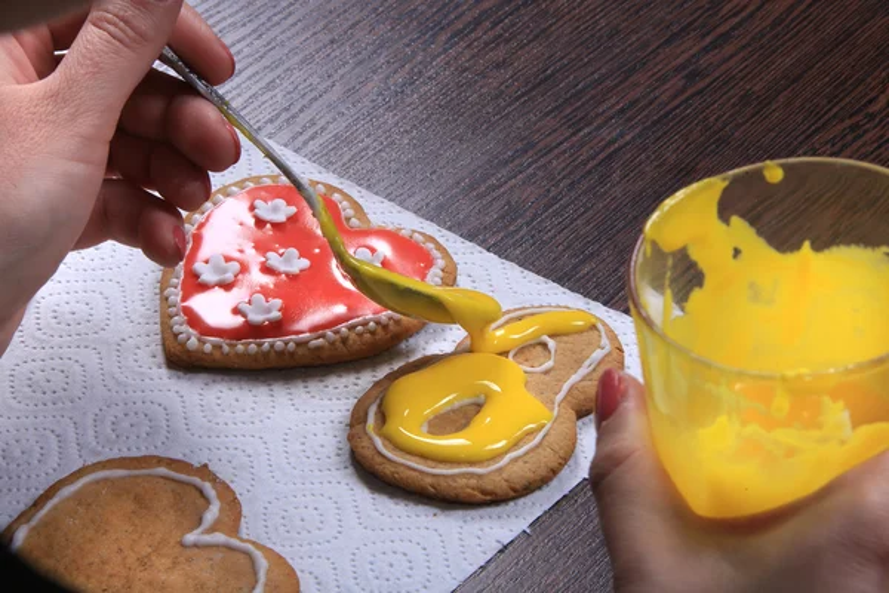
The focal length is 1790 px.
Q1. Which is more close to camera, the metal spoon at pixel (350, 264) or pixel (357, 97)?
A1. metal spoon at pixel (350, 264)

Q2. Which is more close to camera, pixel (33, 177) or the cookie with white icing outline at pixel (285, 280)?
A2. pixel (33, 177)

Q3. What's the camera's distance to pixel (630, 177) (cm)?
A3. 46.0

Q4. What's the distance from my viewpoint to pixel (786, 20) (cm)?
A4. 50.1

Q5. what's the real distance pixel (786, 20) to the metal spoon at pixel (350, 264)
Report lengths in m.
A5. 0.157

